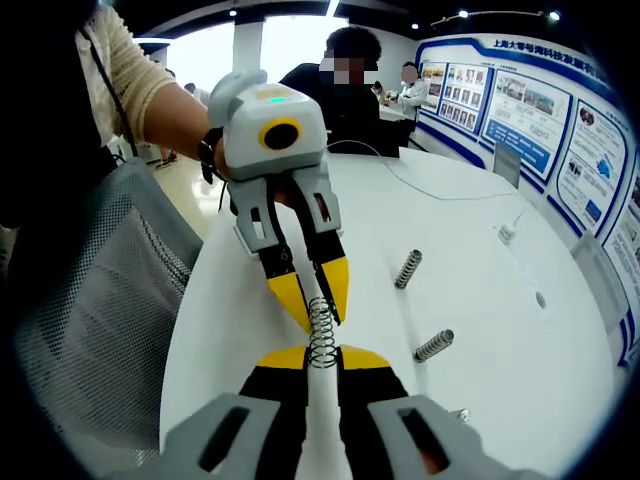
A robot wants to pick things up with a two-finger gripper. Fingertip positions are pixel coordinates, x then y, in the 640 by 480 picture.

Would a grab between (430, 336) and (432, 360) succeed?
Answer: Yes

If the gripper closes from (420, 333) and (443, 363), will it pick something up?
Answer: Yes

